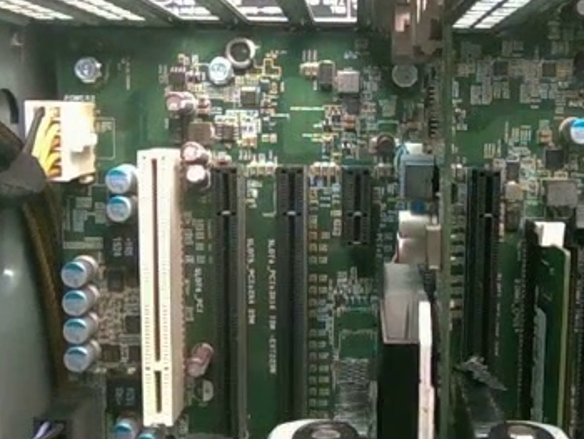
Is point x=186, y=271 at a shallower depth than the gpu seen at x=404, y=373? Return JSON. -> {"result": false}
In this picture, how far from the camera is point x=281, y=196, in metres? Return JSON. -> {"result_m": 0.213}
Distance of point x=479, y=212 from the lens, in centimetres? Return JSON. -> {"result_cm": 20.4}
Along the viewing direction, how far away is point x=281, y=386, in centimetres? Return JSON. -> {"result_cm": 22.2}
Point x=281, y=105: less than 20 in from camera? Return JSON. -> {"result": true}
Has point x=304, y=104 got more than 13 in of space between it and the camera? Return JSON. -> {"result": false}
